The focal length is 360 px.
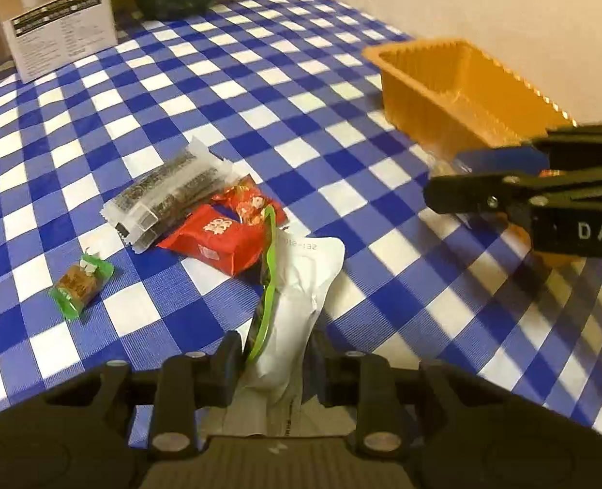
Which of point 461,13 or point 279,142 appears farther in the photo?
point 461,13

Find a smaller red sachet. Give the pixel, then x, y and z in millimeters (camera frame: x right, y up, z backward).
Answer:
(249, 200), at (-32, 27, -223)

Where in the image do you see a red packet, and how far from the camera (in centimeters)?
(214,234), 19.2 centimeters

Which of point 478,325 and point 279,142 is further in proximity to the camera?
point 279,142

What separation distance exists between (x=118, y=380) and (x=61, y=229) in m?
0.184

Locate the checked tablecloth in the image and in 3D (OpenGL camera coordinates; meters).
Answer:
(189,89), at (-0.106, 0.151, -0.316)

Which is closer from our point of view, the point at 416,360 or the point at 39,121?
the point at 416,360

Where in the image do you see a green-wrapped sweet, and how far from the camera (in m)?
[79,286], 0.178 m

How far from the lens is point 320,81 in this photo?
35.4 centimetres

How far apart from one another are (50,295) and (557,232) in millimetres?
260

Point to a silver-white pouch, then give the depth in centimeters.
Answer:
(296, 303), 15.2 centimeters

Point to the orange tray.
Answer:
(446, 85)

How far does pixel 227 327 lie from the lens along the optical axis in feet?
0.634

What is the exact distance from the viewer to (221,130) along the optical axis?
28.6 cm

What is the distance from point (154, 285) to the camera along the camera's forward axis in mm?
201

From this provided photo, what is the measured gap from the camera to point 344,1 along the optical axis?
0.537 m

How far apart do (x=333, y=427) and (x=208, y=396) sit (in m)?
0.101

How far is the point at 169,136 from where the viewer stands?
0.898 ft

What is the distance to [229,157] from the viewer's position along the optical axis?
26.9cm

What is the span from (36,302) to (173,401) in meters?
0.171

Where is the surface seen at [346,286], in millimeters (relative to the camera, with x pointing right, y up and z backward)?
(28, -25, -219)

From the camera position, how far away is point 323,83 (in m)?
0.351

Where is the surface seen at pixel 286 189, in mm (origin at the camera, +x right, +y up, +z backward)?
(-10, 40, -258)
